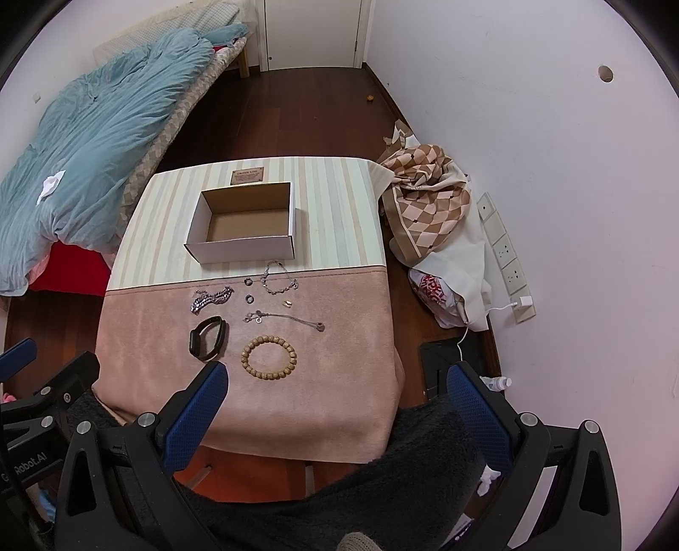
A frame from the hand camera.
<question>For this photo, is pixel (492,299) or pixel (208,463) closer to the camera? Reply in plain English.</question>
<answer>Of pixel (492,299) and pixel (208,463), the shallower in depth is pixel (208,463).</answer>
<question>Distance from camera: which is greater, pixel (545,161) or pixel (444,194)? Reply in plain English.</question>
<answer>Between pixel (545,161) and pixel (444,194), the greater distance from the camera belongs to pixel (444,194).</answer>
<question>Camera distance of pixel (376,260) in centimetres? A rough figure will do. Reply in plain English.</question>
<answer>Pixel (376,260) is at a depth of 45 centimeters.</answer>
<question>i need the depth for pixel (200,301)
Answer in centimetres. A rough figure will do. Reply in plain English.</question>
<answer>From the viewpoint of this photo, pixel (200,301) is 40 centimeters away.</answer>
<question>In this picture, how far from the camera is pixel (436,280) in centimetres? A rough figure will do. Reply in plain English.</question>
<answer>The distance from the camera to pixel (436,280) is 74 centimeters.</answer>
